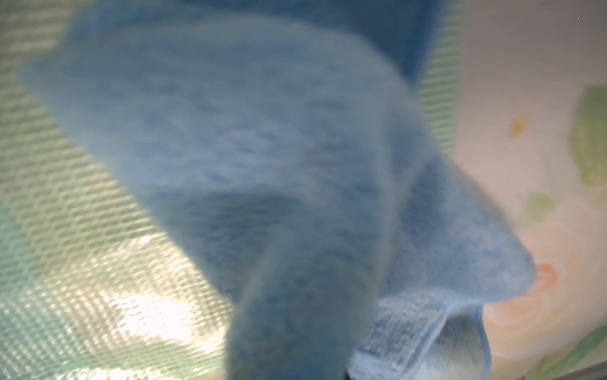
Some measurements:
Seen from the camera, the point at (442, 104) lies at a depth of 8.3 centimetres.
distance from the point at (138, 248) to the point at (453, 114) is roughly 13.2 centimetres
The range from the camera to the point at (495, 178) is 9.9 centimetres.
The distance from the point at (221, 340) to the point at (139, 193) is 7.4 centimetres.
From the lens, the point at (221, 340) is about 10.2 centimetres away.
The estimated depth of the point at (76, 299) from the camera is 8.2 centimetres.
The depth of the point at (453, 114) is 8.5 centimetres.
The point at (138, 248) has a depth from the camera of 8.0 centimetres.
